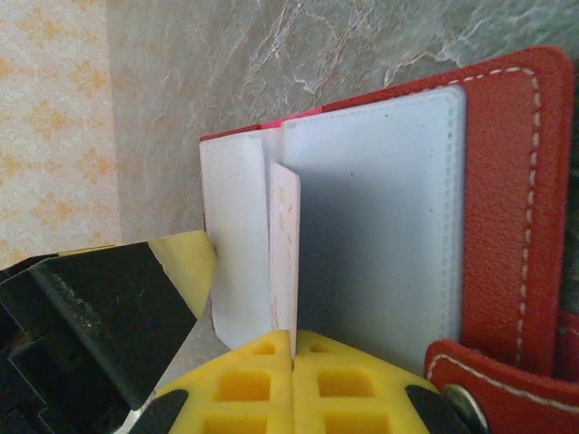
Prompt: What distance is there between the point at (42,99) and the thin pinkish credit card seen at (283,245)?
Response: About 62.9 cm

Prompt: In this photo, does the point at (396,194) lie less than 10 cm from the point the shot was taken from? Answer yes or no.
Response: Yes

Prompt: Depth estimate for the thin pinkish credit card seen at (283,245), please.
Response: About 8.9 cm

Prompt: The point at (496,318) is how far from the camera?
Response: About 6.0 cm

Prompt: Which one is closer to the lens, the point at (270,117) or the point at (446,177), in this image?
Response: The point at (446,177)

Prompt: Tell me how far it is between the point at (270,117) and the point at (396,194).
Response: About 7.4 cm

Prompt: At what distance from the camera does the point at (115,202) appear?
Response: About 60.0 cm

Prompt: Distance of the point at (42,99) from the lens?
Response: About 54.7 cm

